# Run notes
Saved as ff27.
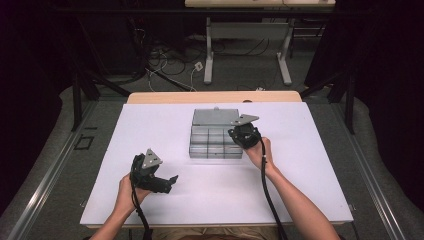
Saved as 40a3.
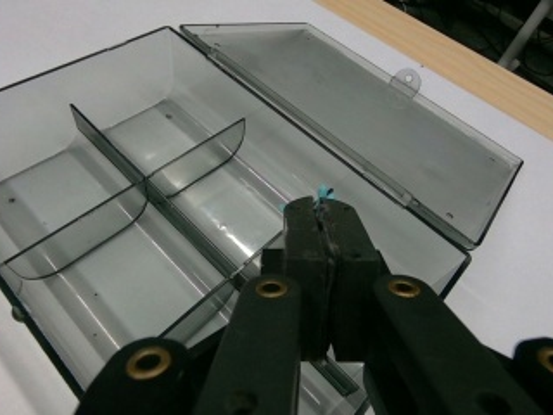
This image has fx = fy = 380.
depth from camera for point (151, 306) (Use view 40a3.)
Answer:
6.2 in.
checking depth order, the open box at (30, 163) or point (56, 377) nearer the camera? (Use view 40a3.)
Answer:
Point (56, 377).
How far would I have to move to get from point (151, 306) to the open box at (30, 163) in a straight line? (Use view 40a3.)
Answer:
3.9 in.
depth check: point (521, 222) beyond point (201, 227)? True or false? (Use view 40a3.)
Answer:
True.
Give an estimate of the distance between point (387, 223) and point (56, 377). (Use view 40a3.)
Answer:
6.3 in.
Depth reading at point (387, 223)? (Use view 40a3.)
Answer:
7.6 in.
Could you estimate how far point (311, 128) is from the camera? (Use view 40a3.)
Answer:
6.5 in.
